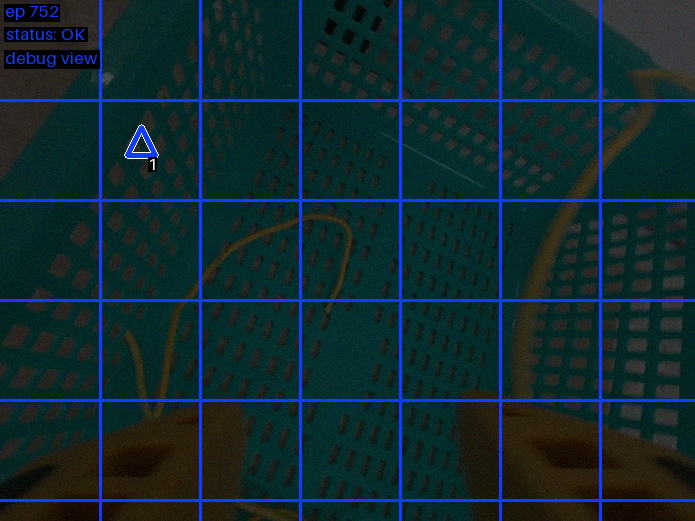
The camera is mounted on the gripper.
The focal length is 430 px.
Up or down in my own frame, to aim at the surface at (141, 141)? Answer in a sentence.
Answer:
It's up.
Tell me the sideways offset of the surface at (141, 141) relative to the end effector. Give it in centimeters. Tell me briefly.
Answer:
Looks like 6.7cm left.
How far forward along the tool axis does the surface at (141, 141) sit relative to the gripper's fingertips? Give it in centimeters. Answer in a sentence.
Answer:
That'd be 7.0cm.
